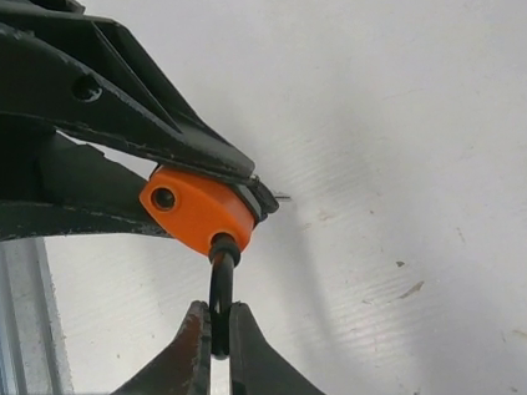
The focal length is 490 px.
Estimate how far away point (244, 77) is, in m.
0.339
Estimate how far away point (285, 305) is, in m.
0.297
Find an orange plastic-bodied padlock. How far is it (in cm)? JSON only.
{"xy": [196, 208], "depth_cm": 16.9}
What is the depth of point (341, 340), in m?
0.281
